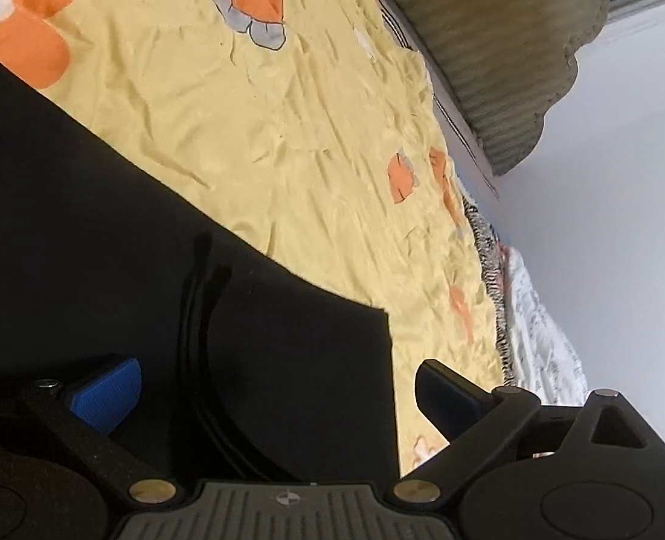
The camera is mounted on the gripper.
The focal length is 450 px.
> The white quilt located at column 540, row 333 to the yellow flowered bedsheet located at column 268, row 104, how far?
1) 987 mm 2) 512 mm 3) 3664 mm 4) 1902 mm
1) 987 mm
> Check: the yellow flowered bedsheet located at column 268, row 104 nearer than 100 mm to camera?
1) Yes 2) No
2) No
> Camera distance of the white quilt located at column 540, row 333?
1) 707 mm 2) 1044 mm
2) 1044 mm
> What's the camera depth reading for the spot at column 479, row 159?
1) 952 mm 2) 1625 mm 3) 2775 mm 4) 4738 mm
2) 1625 mm
> In the actual world, the spot at column 118, row 199 is how far from the spot at column 148, row 291?
1) 66 mm 2) 34 mm
2) 34 mm
